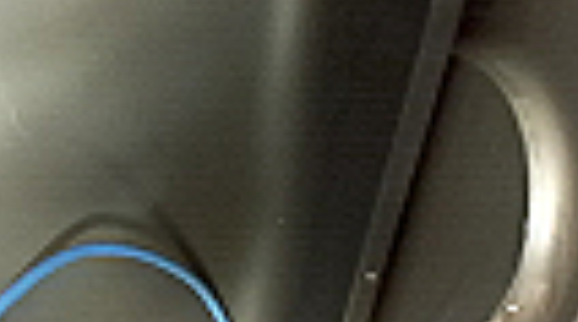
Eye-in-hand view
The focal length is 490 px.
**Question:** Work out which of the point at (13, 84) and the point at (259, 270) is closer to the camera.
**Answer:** point at (13, 84)

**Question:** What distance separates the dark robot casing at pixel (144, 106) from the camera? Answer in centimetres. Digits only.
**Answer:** 16.5

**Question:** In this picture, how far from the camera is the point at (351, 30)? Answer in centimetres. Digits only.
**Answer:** 16.6

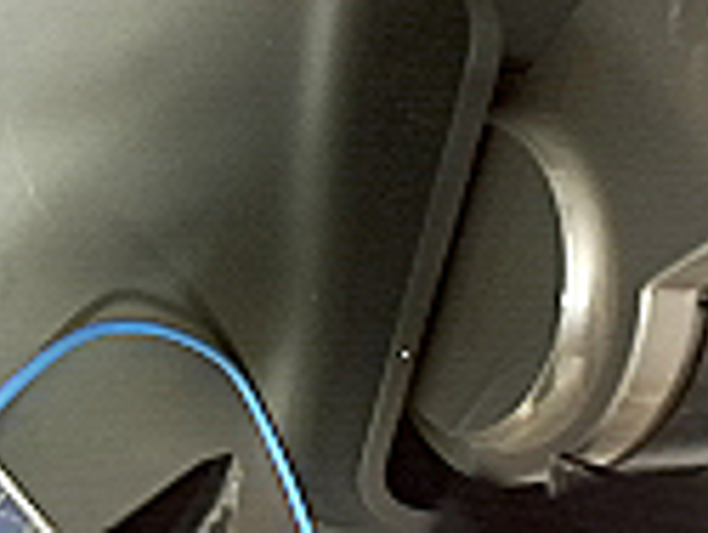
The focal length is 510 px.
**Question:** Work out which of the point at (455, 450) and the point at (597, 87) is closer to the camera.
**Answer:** point at (597, 87)

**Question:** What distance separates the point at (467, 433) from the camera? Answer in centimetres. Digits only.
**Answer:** 15.5

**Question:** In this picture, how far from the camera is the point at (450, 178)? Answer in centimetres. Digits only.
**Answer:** 15.2

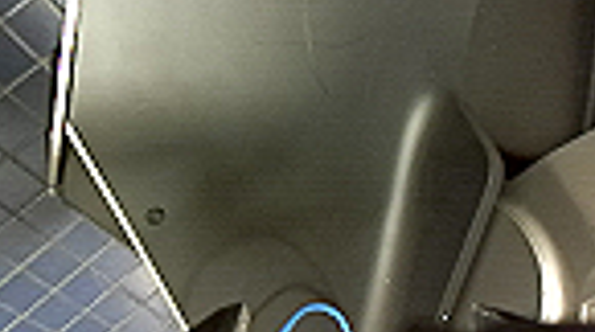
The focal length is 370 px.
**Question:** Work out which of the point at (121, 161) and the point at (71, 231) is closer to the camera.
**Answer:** point at (121, 161)

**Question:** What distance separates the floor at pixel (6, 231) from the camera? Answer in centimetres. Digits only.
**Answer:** 44.2

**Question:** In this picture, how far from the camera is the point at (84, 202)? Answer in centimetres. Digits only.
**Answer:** 18.6

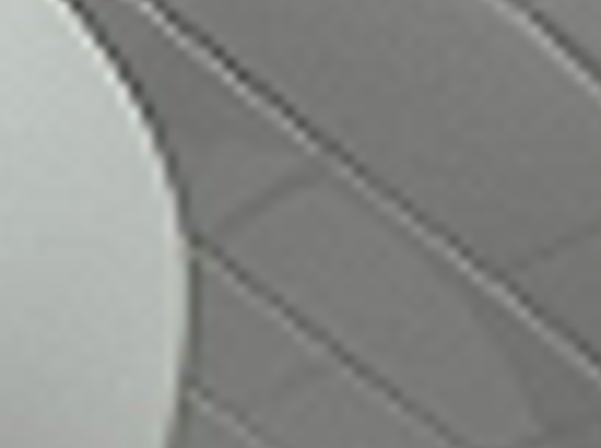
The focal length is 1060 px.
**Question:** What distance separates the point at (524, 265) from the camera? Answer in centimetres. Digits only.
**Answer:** 38.9

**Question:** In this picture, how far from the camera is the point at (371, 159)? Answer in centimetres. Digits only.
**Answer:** 37.3

